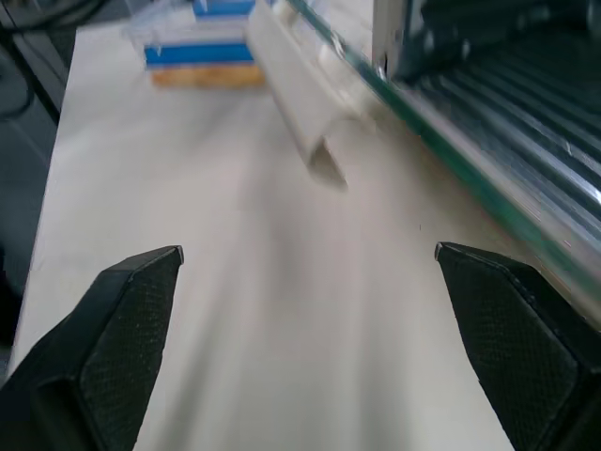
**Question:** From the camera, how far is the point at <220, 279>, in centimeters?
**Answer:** Roughly 21.7 centimeters from the viewpoint.

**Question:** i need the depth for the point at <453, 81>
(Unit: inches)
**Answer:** 11.1 inches or so.

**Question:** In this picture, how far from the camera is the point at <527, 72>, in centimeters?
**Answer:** The point at <527, 72> sits about 27.3 centimeters away.

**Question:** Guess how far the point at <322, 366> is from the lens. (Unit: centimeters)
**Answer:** The camera is 17.5 centimeters from the point at <322, 366>.

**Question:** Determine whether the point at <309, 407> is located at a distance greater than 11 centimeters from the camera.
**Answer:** Yes

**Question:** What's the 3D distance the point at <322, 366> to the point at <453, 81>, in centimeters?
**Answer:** 23.4 centimeters or so.

